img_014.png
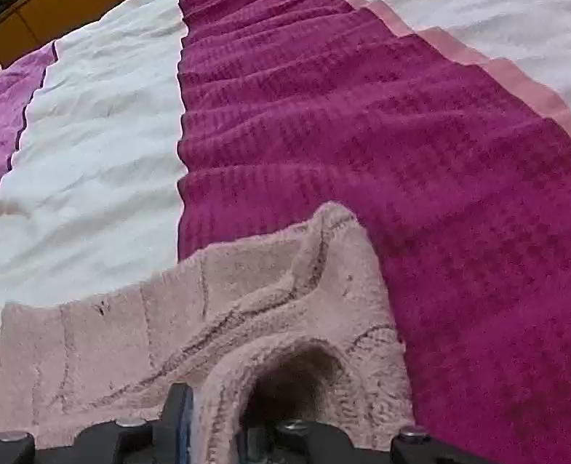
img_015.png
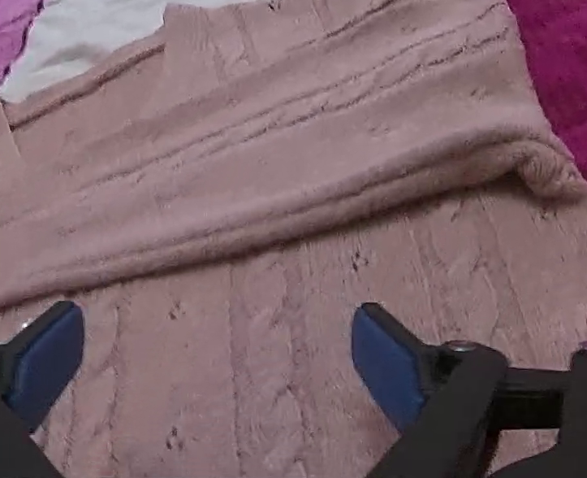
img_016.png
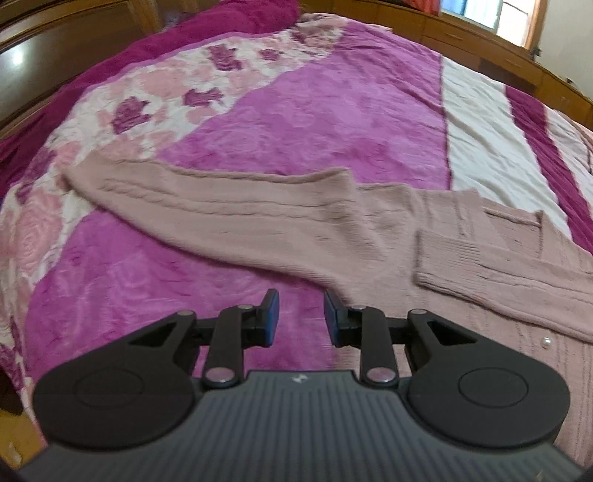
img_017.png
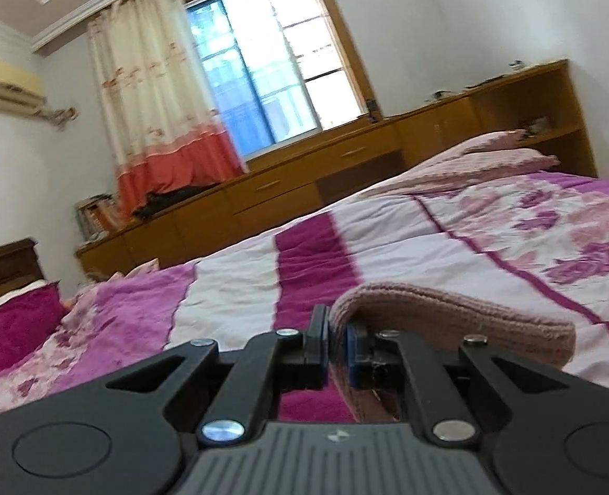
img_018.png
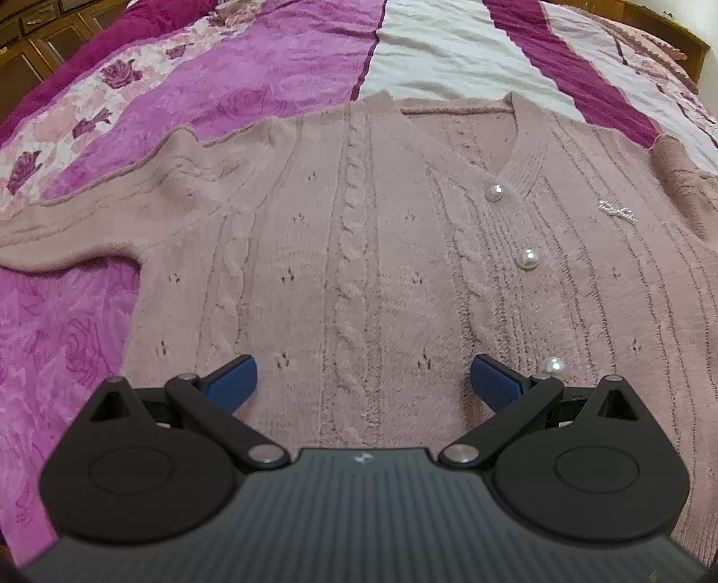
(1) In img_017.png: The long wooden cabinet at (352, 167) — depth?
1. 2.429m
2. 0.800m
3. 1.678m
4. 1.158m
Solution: 1. 2.429m
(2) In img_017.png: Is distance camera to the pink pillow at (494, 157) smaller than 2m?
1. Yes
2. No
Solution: 1. Yes
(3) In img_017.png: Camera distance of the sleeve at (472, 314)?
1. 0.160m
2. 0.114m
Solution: 2. 0.114m
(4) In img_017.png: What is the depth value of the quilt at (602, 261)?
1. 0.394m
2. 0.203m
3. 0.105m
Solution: 1. 0.394m
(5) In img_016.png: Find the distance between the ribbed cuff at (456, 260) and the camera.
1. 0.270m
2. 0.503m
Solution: 1. 0.270m
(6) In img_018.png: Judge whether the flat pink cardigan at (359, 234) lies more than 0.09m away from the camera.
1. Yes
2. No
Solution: 1. Yes
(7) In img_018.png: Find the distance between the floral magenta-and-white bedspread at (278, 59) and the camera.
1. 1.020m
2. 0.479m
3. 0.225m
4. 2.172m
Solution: 2. 0.479m
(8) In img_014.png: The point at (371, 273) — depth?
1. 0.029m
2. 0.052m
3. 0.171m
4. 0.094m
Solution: 3. 0.171m
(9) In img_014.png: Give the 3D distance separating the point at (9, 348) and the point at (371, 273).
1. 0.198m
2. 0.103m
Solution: 1. 0.198m
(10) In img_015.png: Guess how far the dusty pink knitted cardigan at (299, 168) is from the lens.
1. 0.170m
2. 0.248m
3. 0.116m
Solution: 2. 0.248m
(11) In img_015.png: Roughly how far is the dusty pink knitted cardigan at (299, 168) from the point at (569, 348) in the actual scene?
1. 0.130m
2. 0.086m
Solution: 1. 0.130m
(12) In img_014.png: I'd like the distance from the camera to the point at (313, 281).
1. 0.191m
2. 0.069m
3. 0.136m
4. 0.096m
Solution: 1. 0.191m
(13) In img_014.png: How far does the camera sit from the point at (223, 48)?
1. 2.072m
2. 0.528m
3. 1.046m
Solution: 2. 0.528m
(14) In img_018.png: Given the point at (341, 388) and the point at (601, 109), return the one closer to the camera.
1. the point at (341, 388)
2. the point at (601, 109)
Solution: 1. the point at (341, 388)
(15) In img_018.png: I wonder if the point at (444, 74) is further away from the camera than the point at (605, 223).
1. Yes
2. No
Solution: 1. Yes
